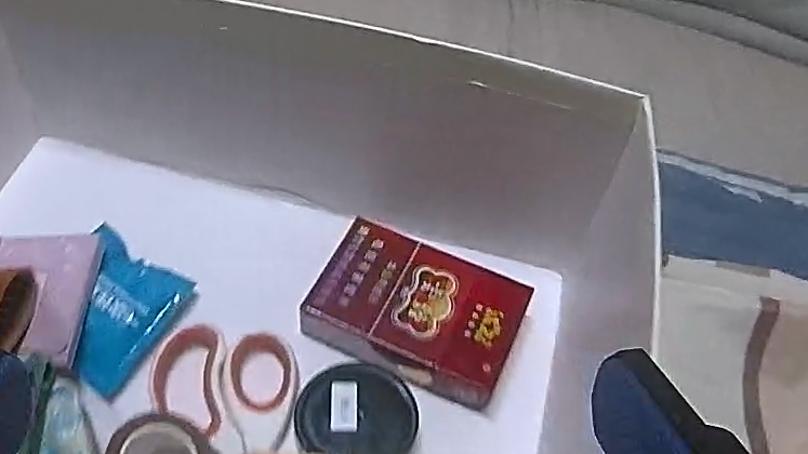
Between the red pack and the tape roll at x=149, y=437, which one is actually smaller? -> tape roll
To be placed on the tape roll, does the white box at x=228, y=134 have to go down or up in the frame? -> down
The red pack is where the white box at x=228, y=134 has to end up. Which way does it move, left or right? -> right
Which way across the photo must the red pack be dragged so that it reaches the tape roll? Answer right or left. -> left
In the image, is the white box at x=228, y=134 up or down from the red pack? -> up
